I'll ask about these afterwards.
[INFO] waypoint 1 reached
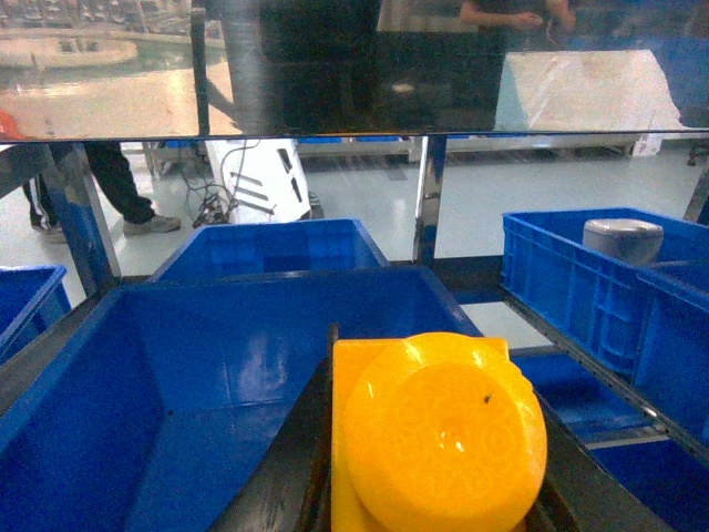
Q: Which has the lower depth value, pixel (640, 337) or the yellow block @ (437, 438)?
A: The yellow block @ (437, 438) is in front.
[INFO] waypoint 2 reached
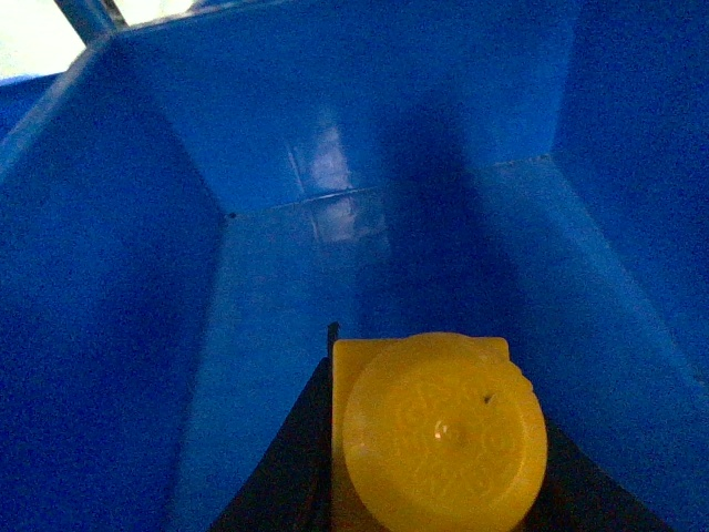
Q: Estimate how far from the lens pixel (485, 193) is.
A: It's 38.3 cm away.
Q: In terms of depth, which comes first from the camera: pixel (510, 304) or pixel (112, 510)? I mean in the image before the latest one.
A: pixel (112, 510)
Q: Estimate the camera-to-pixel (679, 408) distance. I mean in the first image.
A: About 55.0 cm.
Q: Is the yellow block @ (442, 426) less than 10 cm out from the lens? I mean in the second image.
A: Yes
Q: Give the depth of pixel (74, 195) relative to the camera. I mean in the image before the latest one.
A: It's about 78.9 cm away.
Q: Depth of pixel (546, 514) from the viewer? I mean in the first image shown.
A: I'd say 6.1 cm.
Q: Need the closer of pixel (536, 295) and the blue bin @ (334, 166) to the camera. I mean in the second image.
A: Pixel (536, 295) is in front.
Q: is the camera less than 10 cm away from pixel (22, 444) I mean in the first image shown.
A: No
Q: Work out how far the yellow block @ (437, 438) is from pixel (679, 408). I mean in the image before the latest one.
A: Estimated: 63.6 cm.
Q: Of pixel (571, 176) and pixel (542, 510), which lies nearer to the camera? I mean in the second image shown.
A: It's pixel (542, 510).
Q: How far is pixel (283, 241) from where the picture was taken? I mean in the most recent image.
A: I'd estimate 39.2 cm.
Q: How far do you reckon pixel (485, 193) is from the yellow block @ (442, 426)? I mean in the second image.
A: Looks like 34.6 cm.
